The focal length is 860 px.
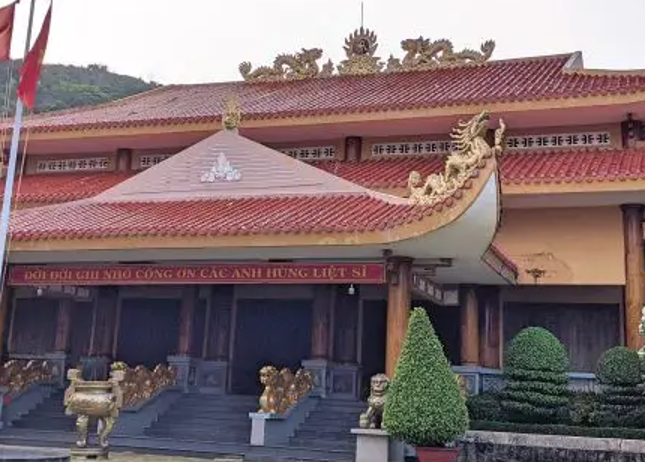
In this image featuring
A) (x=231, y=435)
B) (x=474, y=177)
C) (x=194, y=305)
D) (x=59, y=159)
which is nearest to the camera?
(x=474, y=177)

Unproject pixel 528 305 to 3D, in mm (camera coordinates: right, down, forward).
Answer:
(4292, 1535, 18065)

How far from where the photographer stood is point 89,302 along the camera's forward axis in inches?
781

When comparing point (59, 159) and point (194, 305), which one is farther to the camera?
point (59, 159)

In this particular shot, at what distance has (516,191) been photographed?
16677 mm

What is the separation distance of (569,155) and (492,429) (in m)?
6.75

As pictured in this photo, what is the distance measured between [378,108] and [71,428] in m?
9.11

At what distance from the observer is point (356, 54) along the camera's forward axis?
929 inches

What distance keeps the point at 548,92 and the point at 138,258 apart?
30.3 feet

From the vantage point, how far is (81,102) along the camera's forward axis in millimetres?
72807

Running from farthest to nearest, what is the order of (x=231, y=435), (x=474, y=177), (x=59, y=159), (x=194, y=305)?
(x=59, y=159) → (x=194, y=305) → (x=231, y=435) → (x=474, y=177)

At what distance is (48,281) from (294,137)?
716 centimetres

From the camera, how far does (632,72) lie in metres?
18.4

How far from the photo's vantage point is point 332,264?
14324 millimetres

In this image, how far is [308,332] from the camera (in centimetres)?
1834

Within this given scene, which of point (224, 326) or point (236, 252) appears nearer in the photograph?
point (236, 252)

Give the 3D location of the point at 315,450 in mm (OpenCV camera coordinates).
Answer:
(-110, 3611, 14487)

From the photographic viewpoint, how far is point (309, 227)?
13.5 meters

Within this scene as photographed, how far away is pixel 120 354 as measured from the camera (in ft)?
64.1

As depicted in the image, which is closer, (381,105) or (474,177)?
(474,177)

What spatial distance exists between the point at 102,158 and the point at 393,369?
1206cm

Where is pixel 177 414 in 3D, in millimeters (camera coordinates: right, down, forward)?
(-2786, 3523, 16888)

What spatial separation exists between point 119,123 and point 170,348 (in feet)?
18.8
